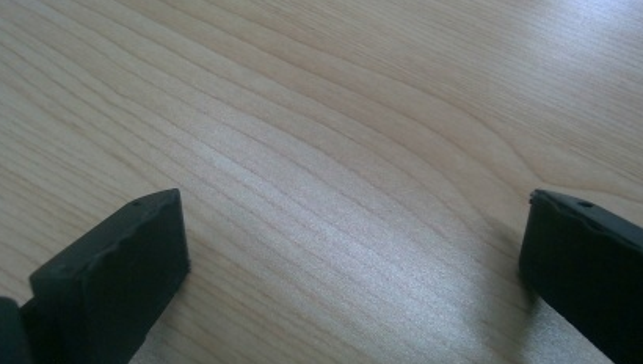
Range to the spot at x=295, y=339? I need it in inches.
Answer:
I'd estimate 3.5 in.
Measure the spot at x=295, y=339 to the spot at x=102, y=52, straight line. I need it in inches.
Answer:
Approximately 5.1 in.
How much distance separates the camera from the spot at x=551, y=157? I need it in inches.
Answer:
Approximately 4.4 in.
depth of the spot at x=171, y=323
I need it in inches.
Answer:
Its depth is about 3.6 in.
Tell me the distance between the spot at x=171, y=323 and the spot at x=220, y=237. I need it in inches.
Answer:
Approximately 1.0 in.
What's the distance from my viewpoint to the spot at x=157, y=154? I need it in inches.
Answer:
The camera is 4.4 in from the spot at x=157, y=154.
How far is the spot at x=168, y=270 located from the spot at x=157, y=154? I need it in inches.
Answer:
About 2.0 in apart.
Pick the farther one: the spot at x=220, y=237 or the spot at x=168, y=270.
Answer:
The spot at x=220, y=237.
